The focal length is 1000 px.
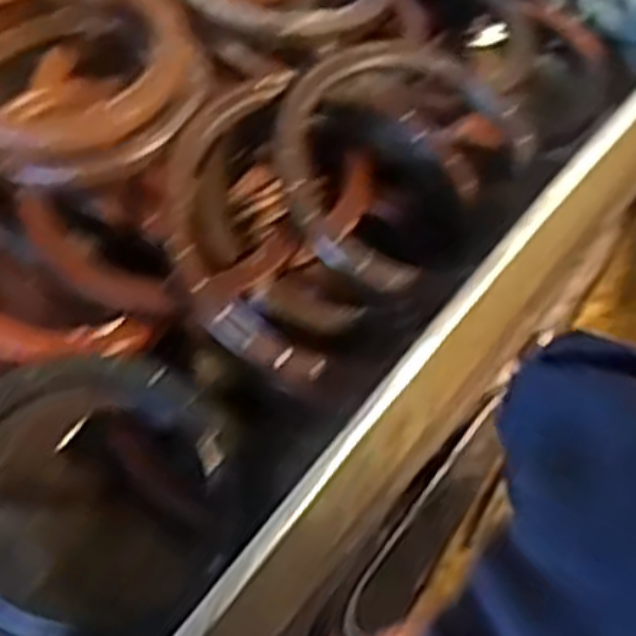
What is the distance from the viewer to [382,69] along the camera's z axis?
0.569m

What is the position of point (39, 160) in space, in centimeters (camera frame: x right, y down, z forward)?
(-14.6, -8.2, 52.2)

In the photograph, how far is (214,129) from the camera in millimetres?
533

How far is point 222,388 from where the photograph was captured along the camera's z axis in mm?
540

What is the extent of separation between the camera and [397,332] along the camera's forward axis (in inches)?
20.27

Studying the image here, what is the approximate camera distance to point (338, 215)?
1.958 ft

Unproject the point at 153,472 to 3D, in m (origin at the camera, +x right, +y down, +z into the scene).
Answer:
(-0.083, 0.078, 0.500)

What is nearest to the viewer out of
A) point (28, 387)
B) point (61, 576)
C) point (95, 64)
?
point (28, 387)

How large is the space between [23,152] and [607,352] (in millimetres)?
401

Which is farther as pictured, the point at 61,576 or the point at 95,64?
the point at 95,64

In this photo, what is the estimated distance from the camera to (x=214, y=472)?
0.469m

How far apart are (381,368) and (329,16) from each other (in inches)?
8.70

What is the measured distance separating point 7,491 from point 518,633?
411mm

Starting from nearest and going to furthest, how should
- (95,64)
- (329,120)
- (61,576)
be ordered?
(61,576)
(329,120)
(95,64)

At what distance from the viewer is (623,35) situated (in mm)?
689

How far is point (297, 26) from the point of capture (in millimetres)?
590

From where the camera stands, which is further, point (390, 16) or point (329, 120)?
point (390, 16)

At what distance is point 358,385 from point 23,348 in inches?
6.73

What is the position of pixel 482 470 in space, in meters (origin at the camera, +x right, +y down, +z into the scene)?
(0.108, 0.101, 0.655)

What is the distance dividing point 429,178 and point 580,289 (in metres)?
0.205

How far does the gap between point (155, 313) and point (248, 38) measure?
19.1 cm

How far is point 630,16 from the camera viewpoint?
2.244 feet
